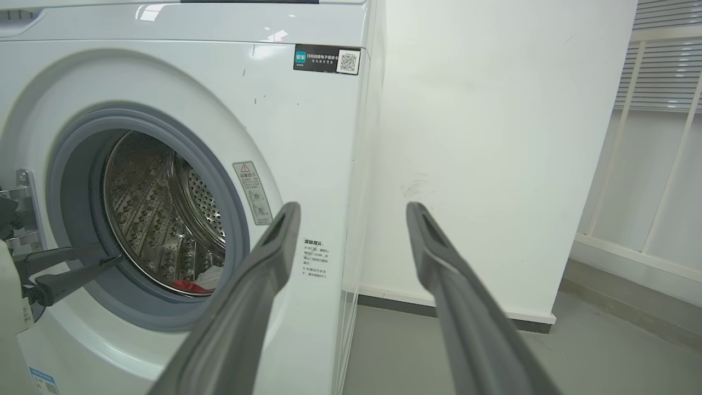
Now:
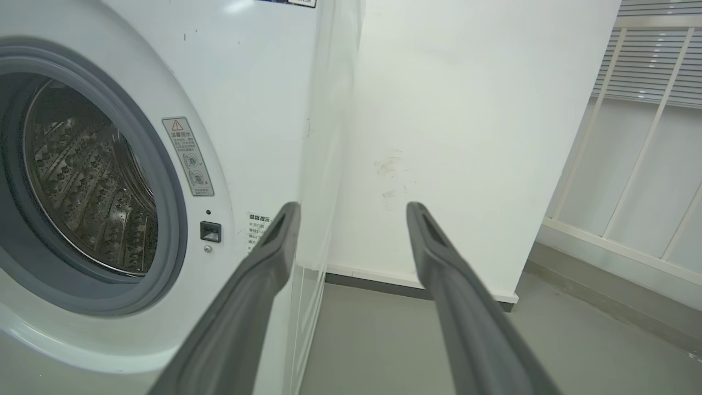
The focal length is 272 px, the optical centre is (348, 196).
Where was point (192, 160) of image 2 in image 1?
[256, 195]
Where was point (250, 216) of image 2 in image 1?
[305, 241]
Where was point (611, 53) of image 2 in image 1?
[633, 66]
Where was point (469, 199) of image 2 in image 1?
[497, 219]
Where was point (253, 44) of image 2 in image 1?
[309, 104]
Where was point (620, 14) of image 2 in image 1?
[635, 27]
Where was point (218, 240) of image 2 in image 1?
hidden
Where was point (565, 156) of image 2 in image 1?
[592, 171]
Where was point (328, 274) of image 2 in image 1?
[360, 296]
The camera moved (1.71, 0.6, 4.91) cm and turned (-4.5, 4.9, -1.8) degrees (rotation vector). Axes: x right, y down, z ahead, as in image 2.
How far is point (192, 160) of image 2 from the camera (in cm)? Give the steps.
Match in image 1: (256, 195)
Lens distortion: small
Corrected for the turn = (256, 195) rotated by (4.5, -4.9, 1.8) degrees = (229, 170)
Disparity in x = 229 - 192 = 37 px
Pixels from centre = 229 - 348 = -119 px
Depth = (focal length × move right - pixels from centre × move ahead) / disparity = (272 × 1.71 - (-119) × 4.91) / 37 = (465.12 - (-584.29)) / 37 = 1049.41 / 37 = 28.4 cm
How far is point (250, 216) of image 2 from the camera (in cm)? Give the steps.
Match in image 1: (305, 241)
Lens distortion: small
Corrected for the turn = (305, 241) rotated by (4.5, -4.9, 1.8) degrees = (280, 218)
Disparity in x = 280 - 250 = 30 px
Pixels from centre = 280 - 348 = -68 px
Depth = (focal length × move right - pixels from centre × move ahead) / disparity = (272 × 1.71 - (-68) × 4.91) / 30 = (465.12 - (-333.88)) / 30 = 799 / 30 = 26.6 cm
